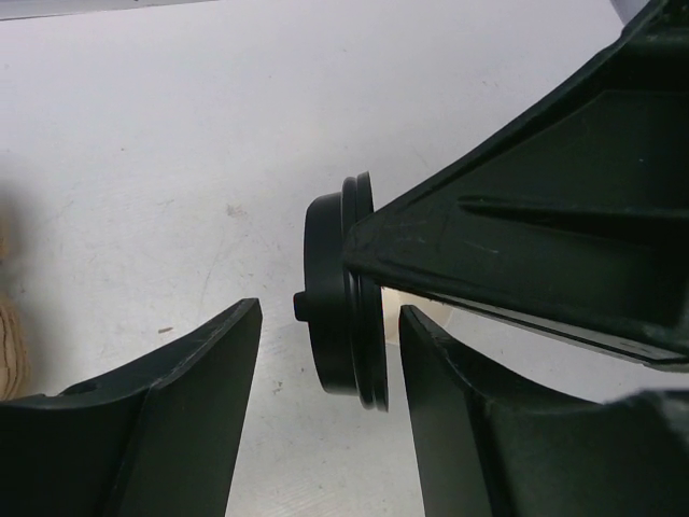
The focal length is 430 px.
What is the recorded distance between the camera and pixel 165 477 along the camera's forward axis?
75 mm

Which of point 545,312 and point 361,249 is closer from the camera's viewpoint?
point 545,312

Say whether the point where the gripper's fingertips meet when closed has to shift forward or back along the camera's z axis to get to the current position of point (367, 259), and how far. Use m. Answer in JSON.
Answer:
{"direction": "back", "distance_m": 0.035}

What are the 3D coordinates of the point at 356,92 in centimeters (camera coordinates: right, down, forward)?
(1.7, -19.7, 48.7)

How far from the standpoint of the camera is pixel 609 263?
8.5cm

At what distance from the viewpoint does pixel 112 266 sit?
38.1 cm

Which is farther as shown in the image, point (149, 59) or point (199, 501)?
point (149, 59)

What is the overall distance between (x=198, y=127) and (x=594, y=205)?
1.387 feet

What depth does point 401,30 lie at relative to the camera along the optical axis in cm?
52.6

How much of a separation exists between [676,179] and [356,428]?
1.140 feet

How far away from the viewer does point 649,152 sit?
0.088m

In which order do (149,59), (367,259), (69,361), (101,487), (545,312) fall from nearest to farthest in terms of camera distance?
(101,487), (545,312), (367,259), (69,361), (149,59)

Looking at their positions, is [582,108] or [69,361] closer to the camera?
[582,108]

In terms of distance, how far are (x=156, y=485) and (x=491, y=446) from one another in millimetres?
56

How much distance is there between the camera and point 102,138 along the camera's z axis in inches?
16.18

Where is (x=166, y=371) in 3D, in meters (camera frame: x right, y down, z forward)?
(-0.035, 0.022, 0.084)

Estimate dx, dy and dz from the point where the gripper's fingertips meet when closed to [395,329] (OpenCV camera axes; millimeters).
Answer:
(57, 46, 261)

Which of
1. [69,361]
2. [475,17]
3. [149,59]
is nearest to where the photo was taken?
[69,361]

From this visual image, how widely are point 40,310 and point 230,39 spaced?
1.118 ft

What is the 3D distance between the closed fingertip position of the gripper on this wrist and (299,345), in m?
0.255

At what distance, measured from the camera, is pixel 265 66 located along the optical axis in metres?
0.471

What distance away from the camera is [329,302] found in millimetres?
127

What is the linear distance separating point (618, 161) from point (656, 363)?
0.046m

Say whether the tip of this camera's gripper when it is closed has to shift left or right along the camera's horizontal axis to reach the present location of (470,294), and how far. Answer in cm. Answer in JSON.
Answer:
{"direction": "right", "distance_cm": 3.4}

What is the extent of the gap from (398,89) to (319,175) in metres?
0.154

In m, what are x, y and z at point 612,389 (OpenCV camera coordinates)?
(0.288, 0.134, 0.447)

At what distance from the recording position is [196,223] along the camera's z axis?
0.407 meters
